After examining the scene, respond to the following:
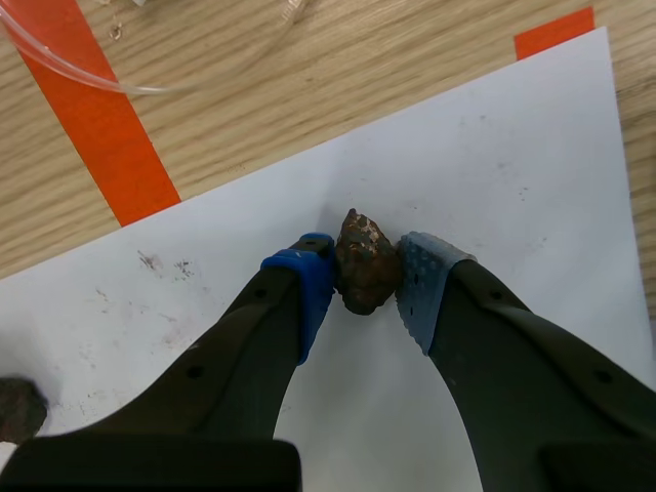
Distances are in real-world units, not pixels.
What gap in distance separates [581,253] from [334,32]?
0.093 metres

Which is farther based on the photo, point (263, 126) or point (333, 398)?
point (333, 398)

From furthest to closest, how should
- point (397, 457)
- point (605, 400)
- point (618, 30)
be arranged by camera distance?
point (397, 457) → point (618, 30) → point (605, 400)

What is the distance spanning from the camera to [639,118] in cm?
10.6

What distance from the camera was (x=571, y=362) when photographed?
73 millimetres

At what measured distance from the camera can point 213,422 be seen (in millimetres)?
68

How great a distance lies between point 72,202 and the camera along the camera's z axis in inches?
4.49

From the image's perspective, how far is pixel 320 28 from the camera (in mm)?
99

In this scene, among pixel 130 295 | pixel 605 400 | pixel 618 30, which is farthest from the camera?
pixel 130 295

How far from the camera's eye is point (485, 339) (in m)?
0.094

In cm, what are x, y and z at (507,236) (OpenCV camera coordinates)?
(5.1, -0.5, 11.7)

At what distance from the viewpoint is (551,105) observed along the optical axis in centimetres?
10.5

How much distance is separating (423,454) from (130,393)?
0.344 feet

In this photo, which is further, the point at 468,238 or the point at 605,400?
the point at 468,238

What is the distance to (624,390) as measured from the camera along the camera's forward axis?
6.8cm

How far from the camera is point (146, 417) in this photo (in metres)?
0.066

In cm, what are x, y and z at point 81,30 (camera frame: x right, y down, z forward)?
(-6.2, -5.5, 9.9)

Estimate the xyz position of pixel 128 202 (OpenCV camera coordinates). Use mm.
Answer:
(-58, -14, 114)

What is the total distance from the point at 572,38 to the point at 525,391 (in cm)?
8.6

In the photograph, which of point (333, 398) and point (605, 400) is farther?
point (333, 398)

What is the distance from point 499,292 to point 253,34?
0.088 meters
